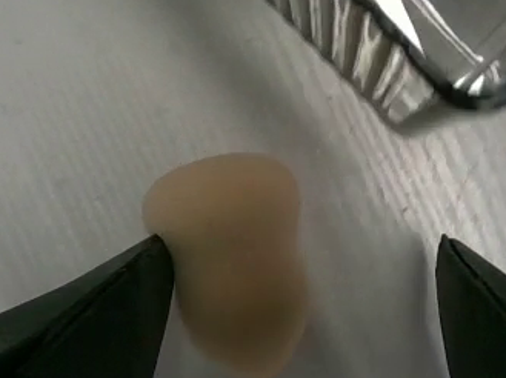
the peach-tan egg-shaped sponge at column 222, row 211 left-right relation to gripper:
left
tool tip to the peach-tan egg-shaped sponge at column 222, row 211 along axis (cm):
1.3
